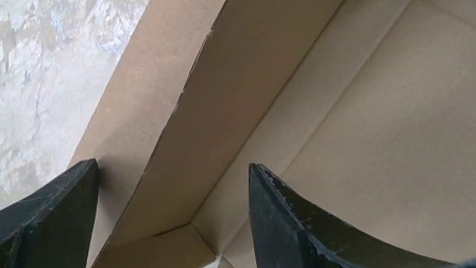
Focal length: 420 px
At what distance from the camera does the brown corrugated cardboard paper box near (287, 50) appear (m)? -> 0.214
Left or right of the gripper: the brown corrugated cardboard paper box? -> right
